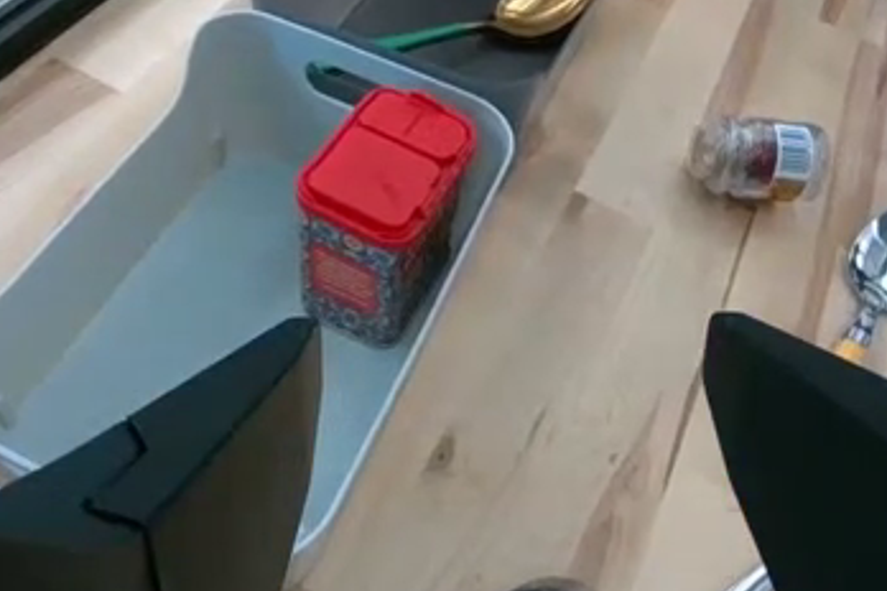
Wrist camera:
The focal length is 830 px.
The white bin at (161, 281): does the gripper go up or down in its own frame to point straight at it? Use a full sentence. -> In the tool frame, pointing straight at the white bin at (161, 281) requires the gripper to move down.
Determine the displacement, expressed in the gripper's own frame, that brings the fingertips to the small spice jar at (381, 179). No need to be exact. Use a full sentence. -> In gripper coordinates, the offset from the fingertips to the small spice jar at (381, 179) is 3 cm to the left, 4 cm down and 18 cm forward.
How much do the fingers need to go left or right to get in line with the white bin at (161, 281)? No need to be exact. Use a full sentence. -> Relative to the jaws, the side-to-side position of the white bin at (161, 281) is 13 cm to the left.
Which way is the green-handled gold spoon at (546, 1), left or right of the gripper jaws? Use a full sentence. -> With the gripper as reference, the green-handled gold spoon at (546, 1) sits to the right.
